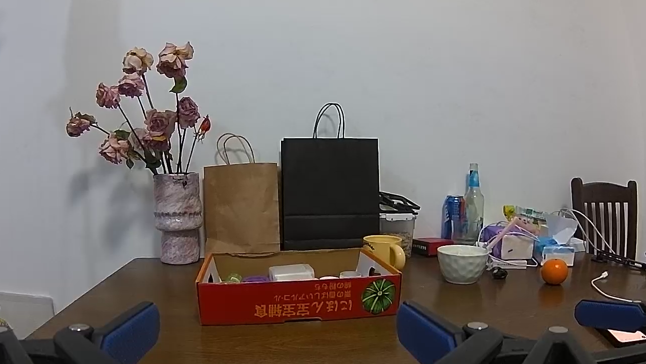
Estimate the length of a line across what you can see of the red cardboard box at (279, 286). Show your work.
Actual size ≈ 32.2 cm
Endpoints: (197, 290), (400, 282)
Apparent size = √((400 - 197)² + (290 - 282)²) = 203 px
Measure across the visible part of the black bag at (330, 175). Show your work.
Actual size ≈ 25.3 cm
Endpoints: (281, 176), (378, 175)
Apparent size = √((378 - 281)² + (176 - 175)²) = 97 px
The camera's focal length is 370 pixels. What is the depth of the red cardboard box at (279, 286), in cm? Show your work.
Depth = focal length × actual size / apparent size = 370 × 32.2 / 203 = 58.7 cm
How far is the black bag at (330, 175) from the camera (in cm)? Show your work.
Depth = focal length × actual size / apparent size = 370 × 25.3 / 97 = 96.5 cm
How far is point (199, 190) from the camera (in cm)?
99.1
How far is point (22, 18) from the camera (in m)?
0.970
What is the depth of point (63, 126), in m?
1.022
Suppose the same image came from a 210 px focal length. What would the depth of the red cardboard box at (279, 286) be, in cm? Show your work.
Depth = focal length × actual size / apparent size = 210 × 32.2 / 203 = 33.3 cm
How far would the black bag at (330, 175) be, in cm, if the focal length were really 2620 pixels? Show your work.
Depth = focal length × actual size / apparent size = 2620 × 25.3 / 97 = 683.4 cm
